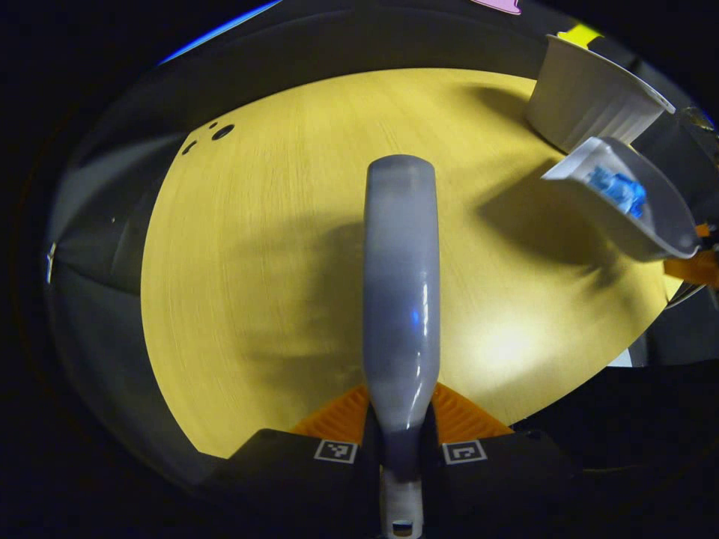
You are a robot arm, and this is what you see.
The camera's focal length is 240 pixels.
depth check: the broom at <401, 284> beyond the spot at pixel <356, 379>? Write 1 for yes and 0 for no. -> 0
Work out how far the table at <261, 262> is from the camera's viewpoint. -> 23.1 centimetres.
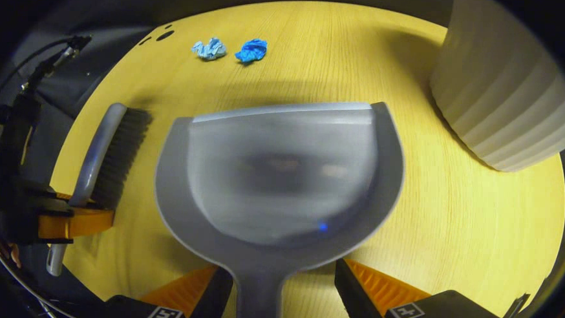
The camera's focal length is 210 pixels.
depth check: the spot at pixel <346, 74> beyond the grey plastic dustpan at <282, 178>? Write 1 for yes and 0 for no. -> 1
Work out how far the spot at pixel <201, 192> is from the camera's viewpoint. -> 17.4 centimetres.
